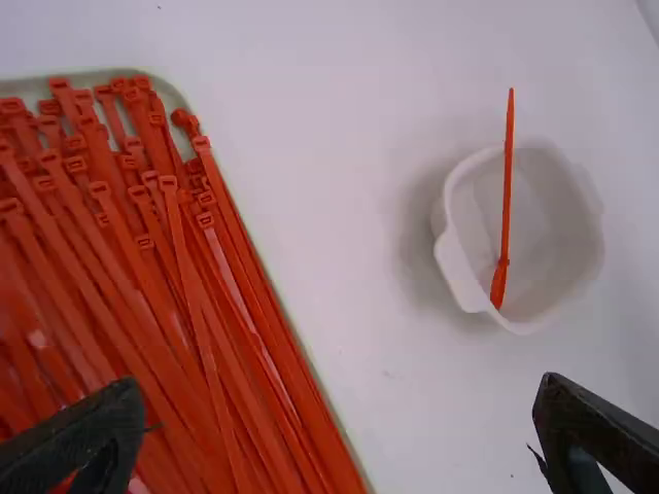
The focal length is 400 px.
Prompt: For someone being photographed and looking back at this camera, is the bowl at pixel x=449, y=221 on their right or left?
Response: left

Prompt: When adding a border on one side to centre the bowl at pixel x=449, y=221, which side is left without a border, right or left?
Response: left

